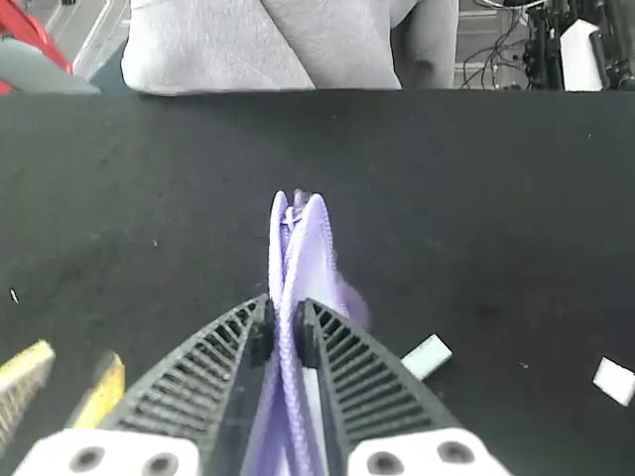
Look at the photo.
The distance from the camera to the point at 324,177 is 17 inches.
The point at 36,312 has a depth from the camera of 18 inches.
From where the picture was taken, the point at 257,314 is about 5 inches away.
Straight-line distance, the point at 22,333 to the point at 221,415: 17 inches.
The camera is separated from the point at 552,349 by 13 inches.
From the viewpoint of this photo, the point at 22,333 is 17 inches away.
